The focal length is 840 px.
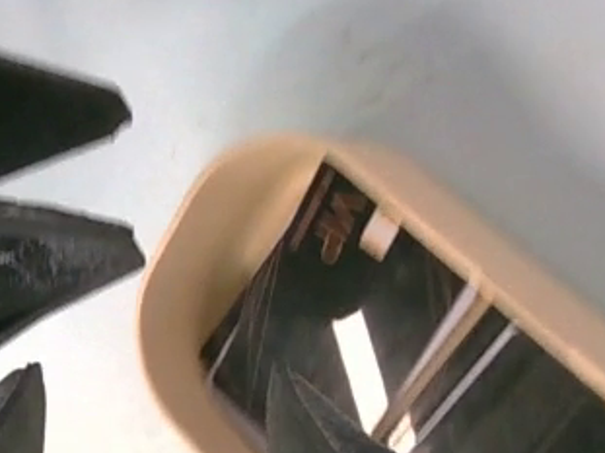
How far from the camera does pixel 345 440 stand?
0.106 metres

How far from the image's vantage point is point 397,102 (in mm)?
258

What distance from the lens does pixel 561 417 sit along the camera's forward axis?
0.216 metres

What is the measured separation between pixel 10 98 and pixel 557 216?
15.1 centimetres

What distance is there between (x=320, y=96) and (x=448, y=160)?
0.047 metres

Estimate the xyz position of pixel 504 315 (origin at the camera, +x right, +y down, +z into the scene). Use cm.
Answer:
(5.0, 2.3, 22.3)

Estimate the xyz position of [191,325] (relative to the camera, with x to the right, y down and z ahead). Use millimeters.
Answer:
(-37, 33, 276)

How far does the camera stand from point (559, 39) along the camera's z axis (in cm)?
23.4

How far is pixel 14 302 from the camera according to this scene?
7.57 inches

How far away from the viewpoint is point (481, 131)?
0.805 ft

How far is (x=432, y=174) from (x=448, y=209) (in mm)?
14

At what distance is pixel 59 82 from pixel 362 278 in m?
0.101

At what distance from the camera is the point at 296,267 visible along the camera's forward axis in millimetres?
253

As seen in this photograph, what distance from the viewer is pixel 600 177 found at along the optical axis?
230 mm

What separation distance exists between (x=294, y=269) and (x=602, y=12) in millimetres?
104

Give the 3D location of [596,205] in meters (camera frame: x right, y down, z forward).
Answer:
(0.074, -0.005, 0.230)

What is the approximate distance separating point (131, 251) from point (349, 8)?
114 millimetres

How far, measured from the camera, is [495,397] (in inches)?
8.84
